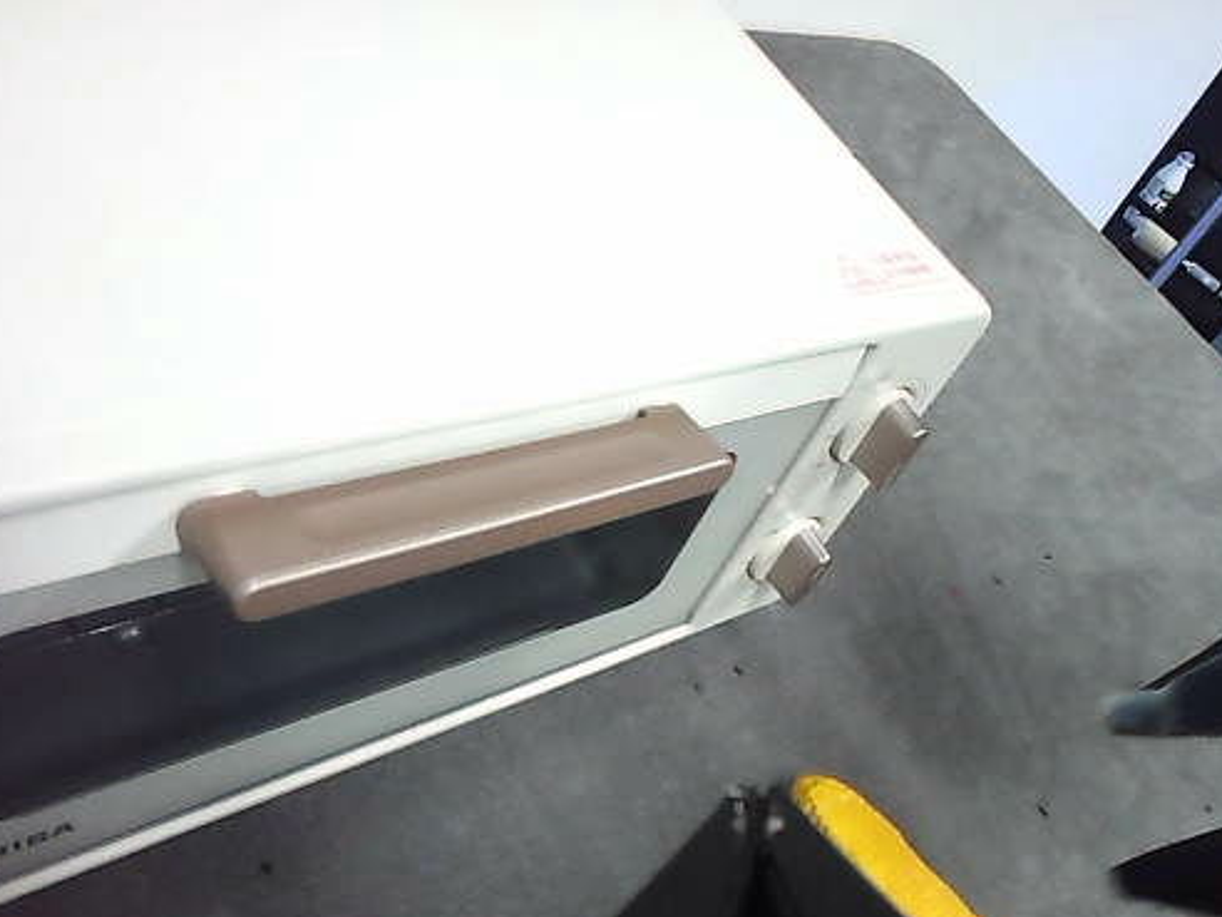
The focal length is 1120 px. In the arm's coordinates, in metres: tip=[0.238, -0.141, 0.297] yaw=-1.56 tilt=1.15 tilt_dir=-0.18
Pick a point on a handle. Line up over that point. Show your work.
Handle: at (304, 547)
Where the gripper would land: below the image
Gap right in the image: about -0.067 m
Gap up in the image: about 0.106 m
Image right, in the arm's axes = (cos(yaw), sin(yaw)) = (cos(-1.56), sin(-1.56)) = (0.011, -1.000)
Image up, in the arm's axes = (-sin(yaw), cos(yaw)) = (1.000, 0.011)
Move = gap right * image right + gap up * image up = -0.067 * (0.011, -1.000) + 0.106 * (1.000, 0.011) = (0.105, 0.068) m
Target = tip + move = (0.238, -0.141) + (0.105, 0.068) = (0.343, -0.073) m
Distance to move = sqrt(0.105^2 + 0.068^2) = 0.125 m
Already lined up (within 0.02 m)? 0.125 >= 0.02, so no
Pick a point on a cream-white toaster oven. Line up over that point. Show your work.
Cream-white toaster oven: at (425, 359)
Where the gripper would land: below the image
Gap right in the image: about -0.055 m
Gap up in the image: about 0.160 m
Image right, in the arm's axes = (cos(yaw), sin(yaw)) = (cos(-1.56), sin(-1.56)) = (0.011, -1.000)
Image up, in the arm's axes = (-sin(yaw), cos(yaw)) = (1.000, 0.011)
Move = gap right * image right + gap up * image up = -0.055 * (0.011, -1.000) + 0.160 * (1.000, 0.011) = (0.159, 0.057) m
Target = tip + move = (0.238, -0.141) + (0.159, 0.057) = (0.397, -0.084) m
Distance to move = sqrt(0.159^2 + 0.057^2) = 0.169 m
Already lined up (within 0.02 m)? 0.169 >= 0.02, so no
